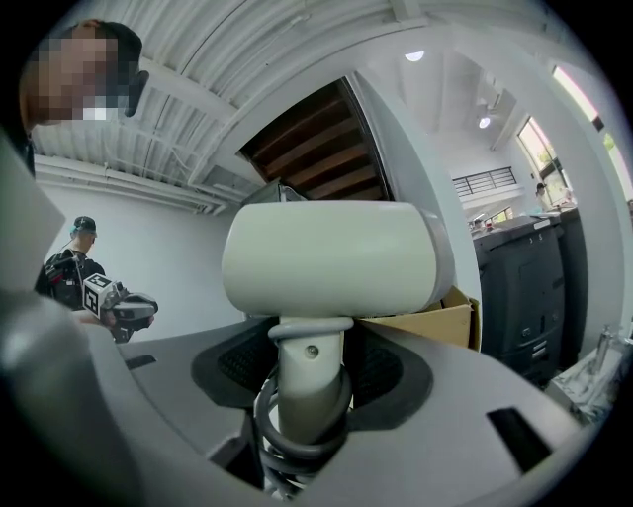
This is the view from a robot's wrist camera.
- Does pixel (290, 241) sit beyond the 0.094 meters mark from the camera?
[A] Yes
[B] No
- [B]
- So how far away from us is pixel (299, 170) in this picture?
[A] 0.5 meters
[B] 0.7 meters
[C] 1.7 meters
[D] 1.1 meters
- [C]
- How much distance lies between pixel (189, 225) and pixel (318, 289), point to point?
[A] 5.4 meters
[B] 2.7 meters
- [B]
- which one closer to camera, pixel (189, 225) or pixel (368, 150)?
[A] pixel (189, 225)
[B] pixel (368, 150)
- [B]
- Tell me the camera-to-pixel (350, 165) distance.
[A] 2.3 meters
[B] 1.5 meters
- [B]
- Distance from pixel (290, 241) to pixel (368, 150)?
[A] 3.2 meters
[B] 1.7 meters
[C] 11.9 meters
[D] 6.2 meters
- [B]
